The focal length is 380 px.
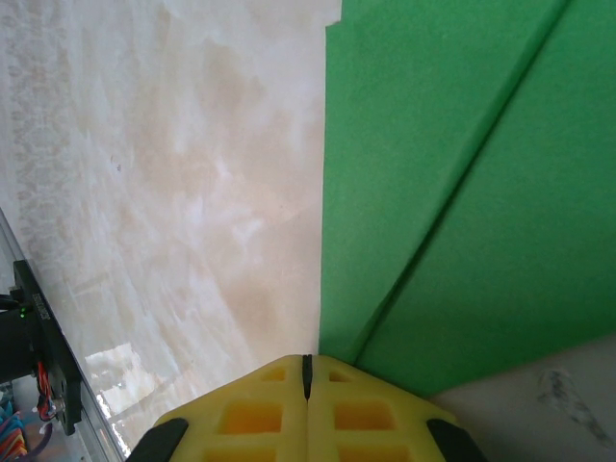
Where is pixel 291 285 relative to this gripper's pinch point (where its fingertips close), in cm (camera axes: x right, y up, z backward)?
(-0.5, 2.2, -0.5)

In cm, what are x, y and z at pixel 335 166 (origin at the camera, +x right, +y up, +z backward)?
(0.6, 1.5, -8.0)

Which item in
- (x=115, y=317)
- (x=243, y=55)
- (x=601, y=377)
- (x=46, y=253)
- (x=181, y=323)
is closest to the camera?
(x=601, y=377)

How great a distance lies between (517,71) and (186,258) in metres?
0.12

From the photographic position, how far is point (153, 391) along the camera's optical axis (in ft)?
0.59

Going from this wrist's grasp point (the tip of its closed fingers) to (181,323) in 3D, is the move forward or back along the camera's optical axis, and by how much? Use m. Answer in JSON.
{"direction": "forward", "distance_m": 0.055}

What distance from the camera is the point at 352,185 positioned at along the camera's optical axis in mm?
77

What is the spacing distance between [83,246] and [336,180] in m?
0.21

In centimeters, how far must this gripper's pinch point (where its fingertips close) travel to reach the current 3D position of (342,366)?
1.4

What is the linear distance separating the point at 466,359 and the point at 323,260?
36 mm

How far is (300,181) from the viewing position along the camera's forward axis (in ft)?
0.30

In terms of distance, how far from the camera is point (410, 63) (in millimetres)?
65

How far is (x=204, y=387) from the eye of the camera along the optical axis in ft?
0.46

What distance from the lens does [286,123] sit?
9.2cm

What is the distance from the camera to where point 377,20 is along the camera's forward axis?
68 mm

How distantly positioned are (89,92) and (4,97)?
0.27 m

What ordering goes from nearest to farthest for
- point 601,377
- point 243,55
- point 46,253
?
1. point 601,377
2. point 243,55
3. point 46,253

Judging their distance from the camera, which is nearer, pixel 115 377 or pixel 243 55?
pixel 243 55

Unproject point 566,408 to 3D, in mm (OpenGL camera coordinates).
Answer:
(39, -26, -57)

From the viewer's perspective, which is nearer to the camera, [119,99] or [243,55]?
[243,55]

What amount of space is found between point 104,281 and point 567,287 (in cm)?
22.1

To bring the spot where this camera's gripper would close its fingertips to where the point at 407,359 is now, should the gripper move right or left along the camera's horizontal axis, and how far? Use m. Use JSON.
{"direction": "right", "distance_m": 0.019}

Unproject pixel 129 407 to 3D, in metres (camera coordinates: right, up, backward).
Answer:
(-0.101, -0.097, -0.212)

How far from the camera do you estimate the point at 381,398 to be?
7.0 cm

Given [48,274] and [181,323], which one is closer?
[181,323]

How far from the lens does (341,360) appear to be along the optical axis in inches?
3.41
